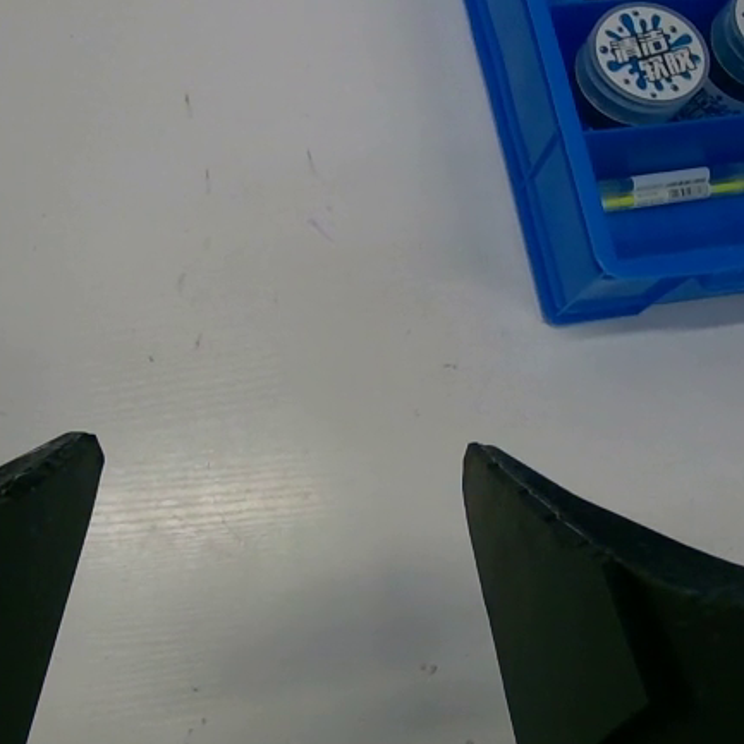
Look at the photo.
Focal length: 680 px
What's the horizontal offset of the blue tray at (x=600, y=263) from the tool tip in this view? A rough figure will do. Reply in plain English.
I'd say 14 centimeters to the right.

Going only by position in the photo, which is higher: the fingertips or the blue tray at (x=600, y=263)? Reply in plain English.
In the photo, the blue tray at (x=600, y=263) appears higher than the fingertips.

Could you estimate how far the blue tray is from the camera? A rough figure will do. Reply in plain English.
Estimated at 31 centimeters.

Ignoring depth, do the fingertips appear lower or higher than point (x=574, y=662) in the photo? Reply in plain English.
In the photo, the fingertips appear higher than point (x=574, y=662).

